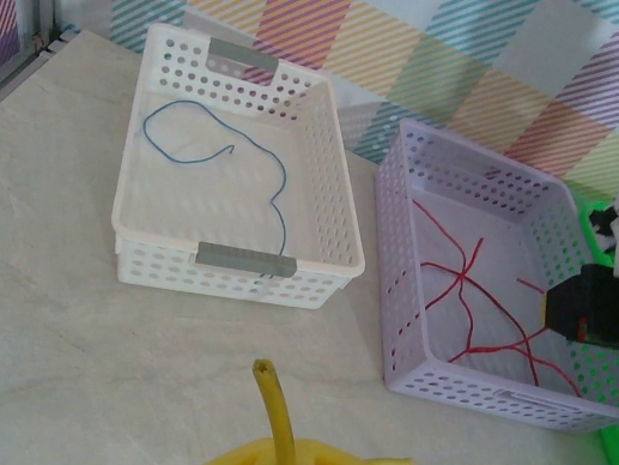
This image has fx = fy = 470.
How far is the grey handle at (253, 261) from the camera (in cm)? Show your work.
Physical span ≈ 7.7 cm
Endpoints: (198, 252), (295, 268)
Span in the image = √((295 − 198)² + (268 − 252)²) = 98 px
Distance from the camera = focal length × physical span / span in the image = 470 × 7.7 / 98 = 36.9 cm
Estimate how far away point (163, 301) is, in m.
0.414
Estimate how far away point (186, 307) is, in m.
0.418
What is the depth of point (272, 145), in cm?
57.6
